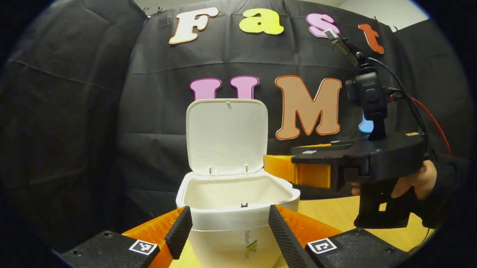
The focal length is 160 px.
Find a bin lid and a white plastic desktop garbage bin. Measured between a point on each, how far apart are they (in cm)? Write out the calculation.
Bin lid: pixel (225, 121), depth ≈ 35.9 cm
White plastic desktop garbage bin: pixel (230, 191), depth ≈ 37.5 cm
Difference in the image plane ≈ 19.6 cm
Depth difference = 37.5 - 35.9 = 1.6 cm
Total distance = √(difference in the image plane² + depth difference²) = √(19.6² + 1.6²) = 19.7 cm
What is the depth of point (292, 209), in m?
0.214
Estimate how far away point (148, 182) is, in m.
0.746
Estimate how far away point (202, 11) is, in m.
0.694
